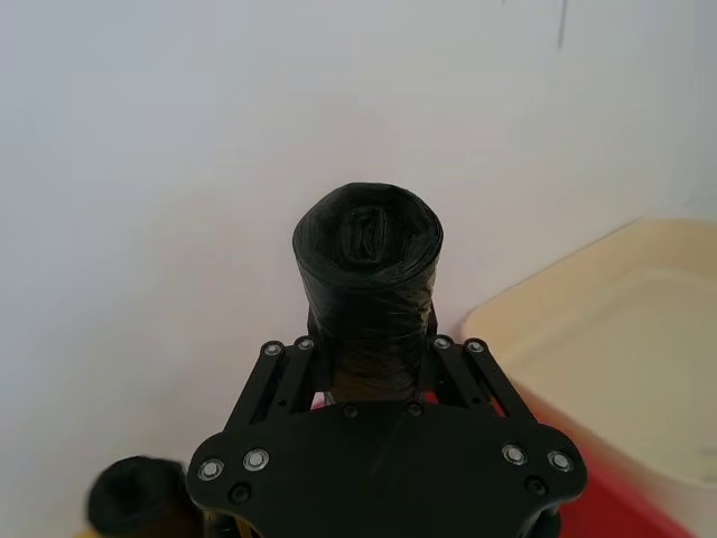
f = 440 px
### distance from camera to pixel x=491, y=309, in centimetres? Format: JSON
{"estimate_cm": 47.6}

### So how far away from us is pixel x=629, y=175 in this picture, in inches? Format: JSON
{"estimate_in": 22.6}

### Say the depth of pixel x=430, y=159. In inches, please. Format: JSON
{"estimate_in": 15.1}

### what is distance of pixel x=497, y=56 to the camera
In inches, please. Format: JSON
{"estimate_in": 15.4}

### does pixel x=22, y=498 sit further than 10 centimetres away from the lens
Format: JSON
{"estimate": true}

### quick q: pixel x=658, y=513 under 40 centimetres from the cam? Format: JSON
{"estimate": true}

